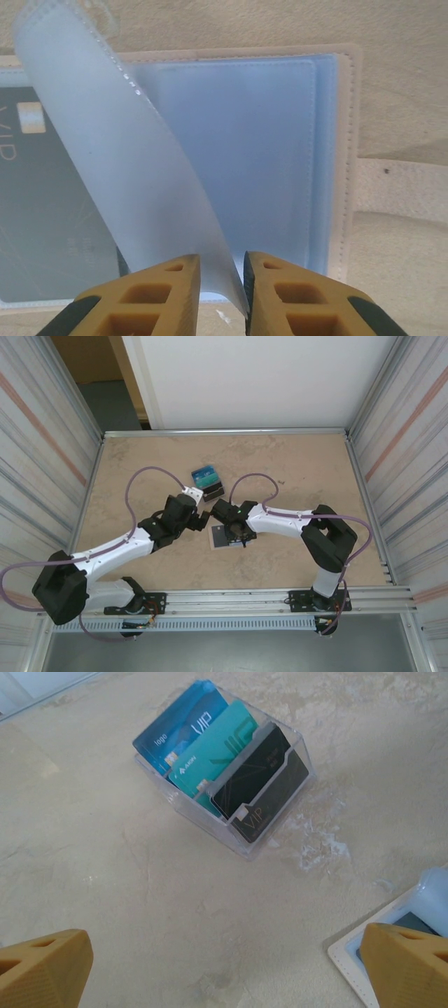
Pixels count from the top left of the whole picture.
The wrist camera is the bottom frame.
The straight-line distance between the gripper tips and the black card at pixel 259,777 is 158 mm.
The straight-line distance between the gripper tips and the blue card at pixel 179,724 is 194 mm.
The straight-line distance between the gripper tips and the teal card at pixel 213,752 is 172 mm.
